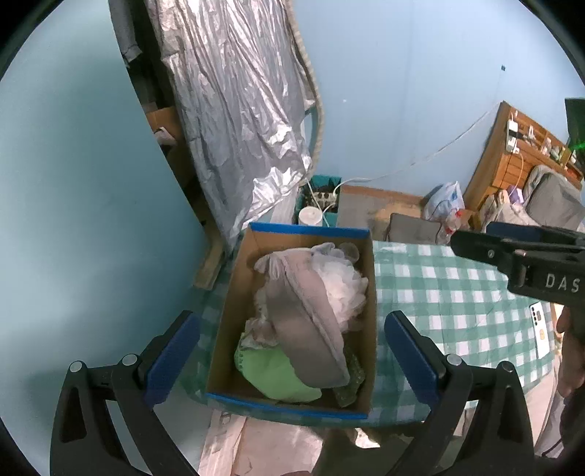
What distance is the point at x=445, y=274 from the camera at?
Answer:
approximately 0.43 meters
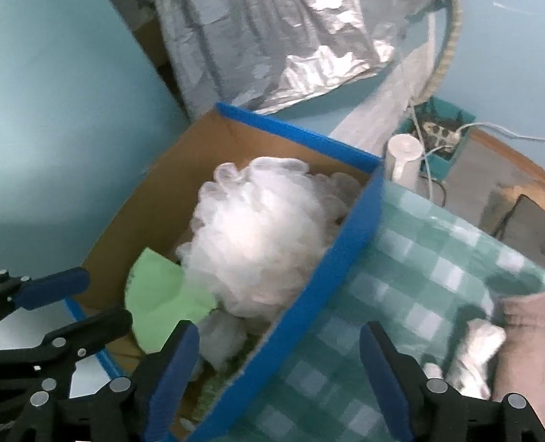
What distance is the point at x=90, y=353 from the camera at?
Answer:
approximately 0.12 meters
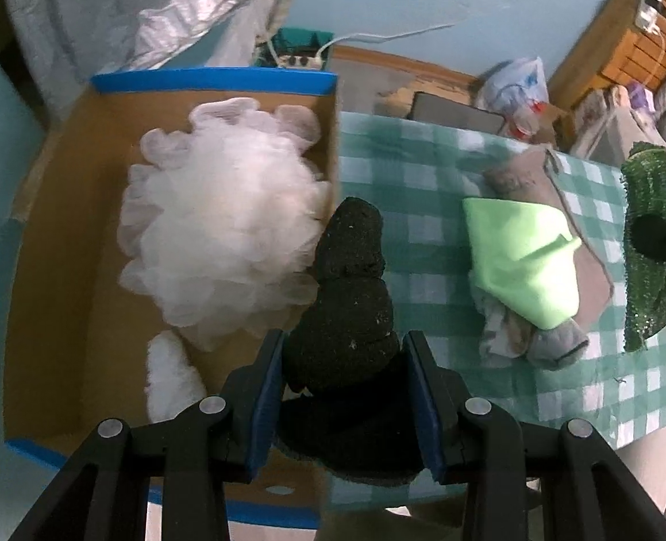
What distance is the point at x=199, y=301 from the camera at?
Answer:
approximately 0.21 meters
